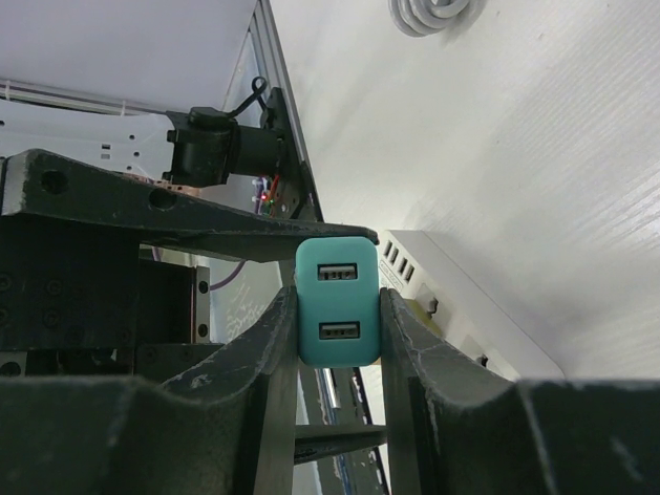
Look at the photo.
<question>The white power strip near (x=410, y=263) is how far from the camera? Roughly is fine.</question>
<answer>Around 12 inches</answer>
